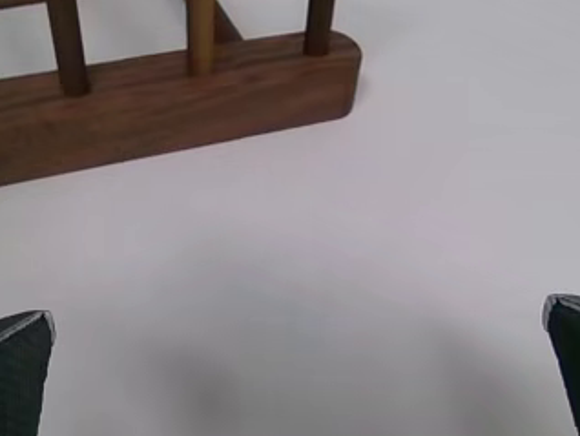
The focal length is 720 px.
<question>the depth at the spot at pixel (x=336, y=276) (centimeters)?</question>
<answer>approx. 18 cm</answer>
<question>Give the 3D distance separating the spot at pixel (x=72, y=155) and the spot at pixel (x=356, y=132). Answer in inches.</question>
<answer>approx. 3 in</answer>
